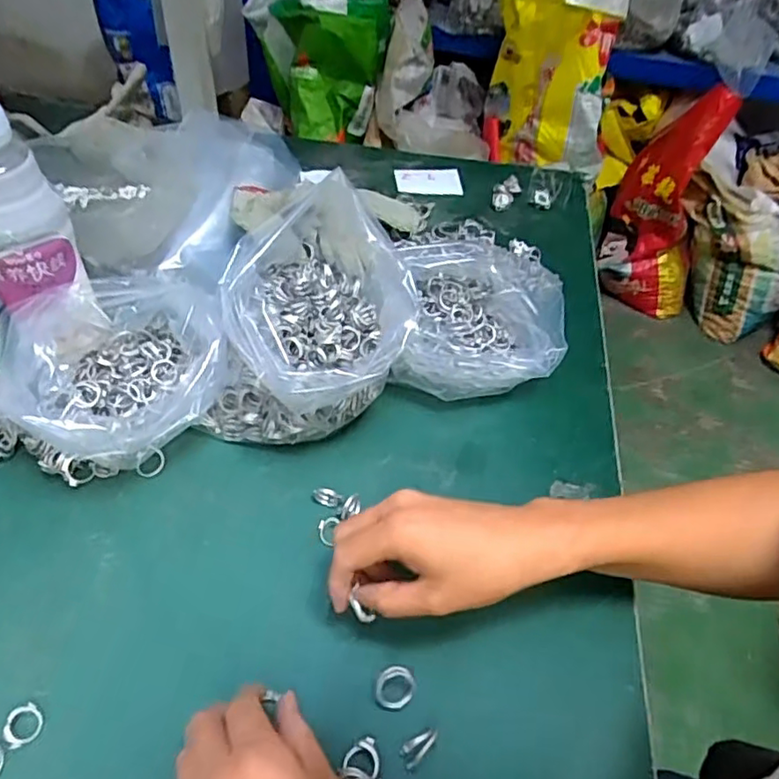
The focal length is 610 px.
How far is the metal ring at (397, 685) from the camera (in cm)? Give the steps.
Endpoints: (394, 665), (394, 711)
Physical span ≈ 2.6 cm
Span in the image = 711 - 665 = 46 px
Distance = focal length · physical span / span in the image = 610 · 2.6 / 46 = 34.5 cm
